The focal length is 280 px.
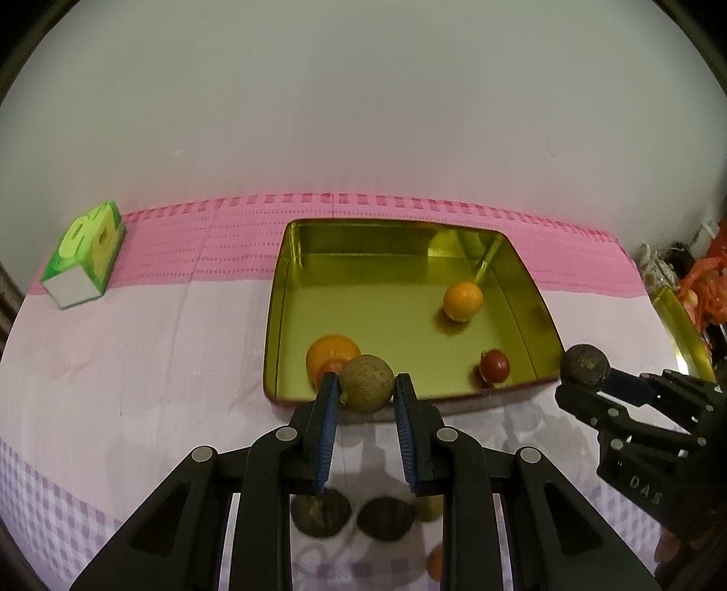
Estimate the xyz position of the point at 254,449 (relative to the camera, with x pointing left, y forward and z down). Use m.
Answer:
(0.032, 0.068, 0.041)

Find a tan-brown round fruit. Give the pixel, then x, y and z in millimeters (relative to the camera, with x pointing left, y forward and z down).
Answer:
[365,383], at (0, 108, 30)

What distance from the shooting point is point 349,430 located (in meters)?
0.190

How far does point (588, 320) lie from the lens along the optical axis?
11.08 inches

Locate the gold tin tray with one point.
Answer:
[291,254]

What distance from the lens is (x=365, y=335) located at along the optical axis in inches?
9.50

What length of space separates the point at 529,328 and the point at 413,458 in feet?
0.740

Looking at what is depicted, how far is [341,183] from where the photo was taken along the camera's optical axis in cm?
35.1

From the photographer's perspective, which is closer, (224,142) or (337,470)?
(337,470)

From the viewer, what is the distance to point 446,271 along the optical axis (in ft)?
0.973

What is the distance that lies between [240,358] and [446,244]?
236mm

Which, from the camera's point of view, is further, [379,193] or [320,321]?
[379,193]

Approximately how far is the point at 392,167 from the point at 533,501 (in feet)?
1.225

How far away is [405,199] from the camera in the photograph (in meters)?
0.369

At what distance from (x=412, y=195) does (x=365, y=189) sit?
6.8cm

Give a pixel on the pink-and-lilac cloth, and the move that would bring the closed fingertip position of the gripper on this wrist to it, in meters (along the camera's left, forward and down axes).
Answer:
[136,355], offset (0.216, 0.066, 0.011)

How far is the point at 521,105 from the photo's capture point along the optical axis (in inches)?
10.19

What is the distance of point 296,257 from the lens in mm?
279

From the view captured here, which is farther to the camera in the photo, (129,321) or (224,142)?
(224,142)

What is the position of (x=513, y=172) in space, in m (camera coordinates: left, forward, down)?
(-0.222, 0.343, -0.201)
